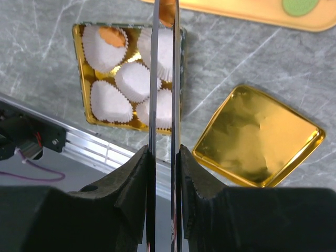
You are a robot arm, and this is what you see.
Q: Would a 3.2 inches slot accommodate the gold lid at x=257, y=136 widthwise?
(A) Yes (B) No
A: (B) No
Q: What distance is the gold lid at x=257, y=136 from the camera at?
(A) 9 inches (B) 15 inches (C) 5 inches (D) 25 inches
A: (B) 15 inches
